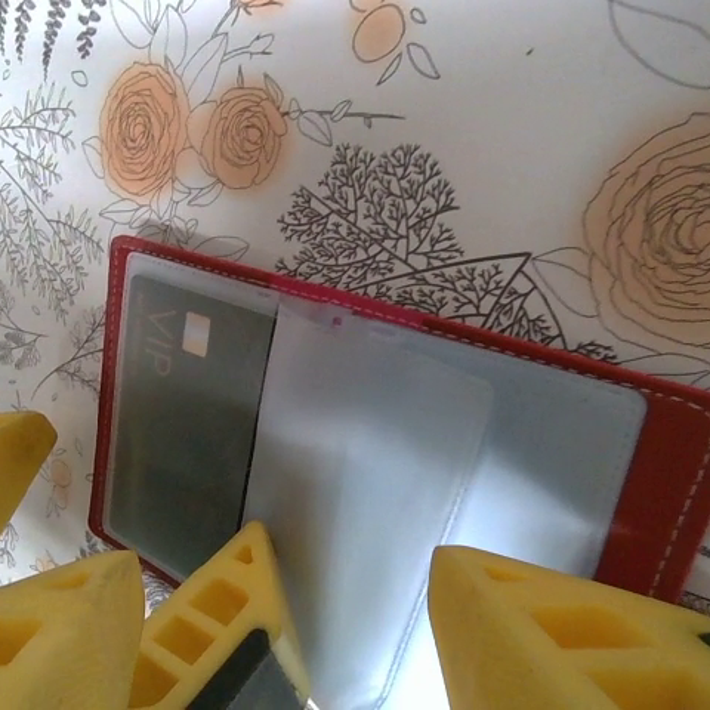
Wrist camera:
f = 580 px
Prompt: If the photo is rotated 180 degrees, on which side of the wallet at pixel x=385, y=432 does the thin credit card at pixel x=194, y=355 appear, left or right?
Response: right

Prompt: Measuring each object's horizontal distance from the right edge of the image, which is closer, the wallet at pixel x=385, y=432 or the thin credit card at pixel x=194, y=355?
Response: the wallet

